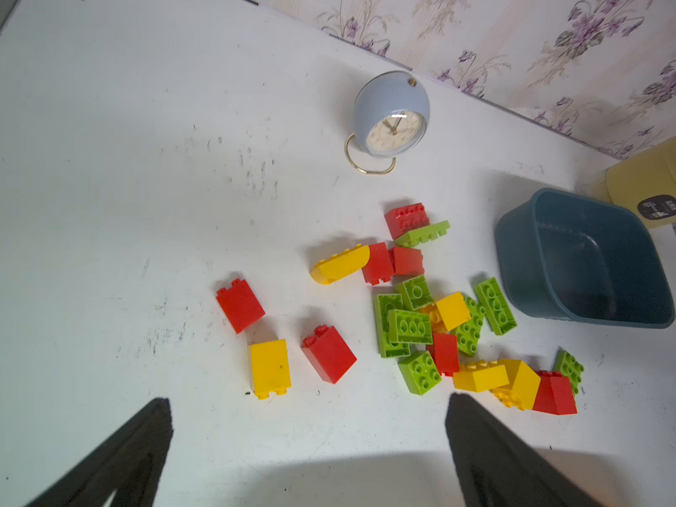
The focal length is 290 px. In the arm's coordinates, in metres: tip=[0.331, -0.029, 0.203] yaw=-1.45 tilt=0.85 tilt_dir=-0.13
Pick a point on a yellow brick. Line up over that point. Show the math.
Yellow brick: pixel (267, 354)
Going straight down, the gripper lands at: (256, 382)
Offset right in the picture ≈ 0.010 m
Offset up in the picture ≈ 0.021 m
Picture right, in the arm's axes = (cos(yaw), sin(yaw)) = (cos(-1.45), sin(-1.45)) = (0.121, -0.993)
Picture up, in the arm's axes = (-sin(yaw), cos(yaw)) = (0.993, 0.121)
Move = offset right × picture right + offset up × picture up = 0.010 × (0.121, -0.993) + 0.021 × (0.993, 0.121) = (0.022, -0.007) m
New position = tip + move = (0.331, -0.029) + (0.022, -0.007) = (0.353, -0.036) m
Length of the move = √(0.022² + (-0.007)²) = 0.023 m
Lined up already (within 0.02 m)? 0.023 ≥ 0.02, so no
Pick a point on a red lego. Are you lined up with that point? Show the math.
Red lego: pixel (329, 354)
Going straight down, the gripper lands at: (256, 382)
Offset right in the picture ≈ 0.068 m
Offset up in the picture ≈ 0.021 m
Picture right, in the arm's axes = (cos(yaw), sin(yaw)) = (cos(-1.45), sin(-1.45)) = (0.121, -0.993)
Picture up, in the arm's axes = (-sin(yaw), cos(yaw)) = (0.993, 0.121)
Move = offset right × picture right + offset up × picture up = 0.068 × (0.121, -0.993) + 0.021 × (0.993, 0.121) = (0.029, -0.065) m
New position = tip + move = (0.331, -0.029) + (0.029, -0.065) = (0.360, -0.094) m
Length of the move = √(0.029² + (-0.065)²) = 0.071 m
Lined up (within 0.02 m)? 0.071 ≥ 0.02, so no
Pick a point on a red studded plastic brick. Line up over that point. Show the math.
Red studded plastic brick: pixel (554, 395)
Going straight down, the gripper lands at: (256, 382)
Offset right in the picture ≈ 0.346 m
Offset up in the picture ≈ -0.021 m
Picture right, in the arm's axes = (cos(yaw), sin(yaw)) = (cos(-1.45), sin(-1.45)) = (0.121, -0.993)
Picture up, in the arm's axes = (-sin(yaw), cos(yaw)) = (0.993, 0.121)
Move = offset right × picture right + offset up × picture up = 0.346 × (0.121, -0.993) + (-0.021) × (0.993, 0.121) = (0.021, -0.346) m
New position = tip + move = (0.331, -0.029) + (0.021, -0.346) = (0.352, -0.375) m
Length of the move = √(0.021² + (-0.346)²) = 0.347 m
Lined up already (within 0.02 m)? 0.347 ≥ 0.02, so no
